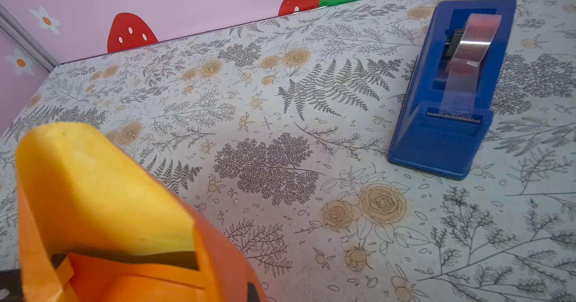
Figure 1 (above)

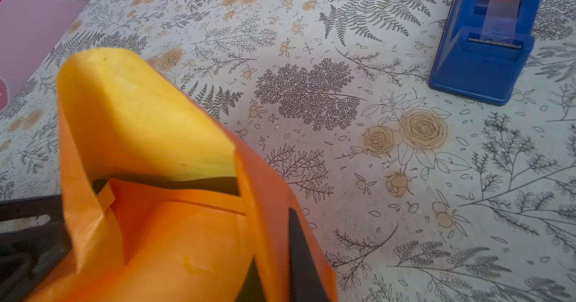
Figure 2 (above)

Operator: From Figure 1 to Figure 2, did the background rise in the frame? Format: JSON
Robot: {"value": "yes"}
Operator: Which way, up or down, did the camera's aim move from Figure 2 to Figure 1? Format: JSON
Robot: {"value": "up"}
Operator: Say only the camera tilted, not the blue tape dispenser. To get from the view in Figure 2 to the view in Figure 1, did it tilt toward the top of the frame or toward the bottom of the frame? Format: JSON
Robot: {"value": "toward the top of the frame"}
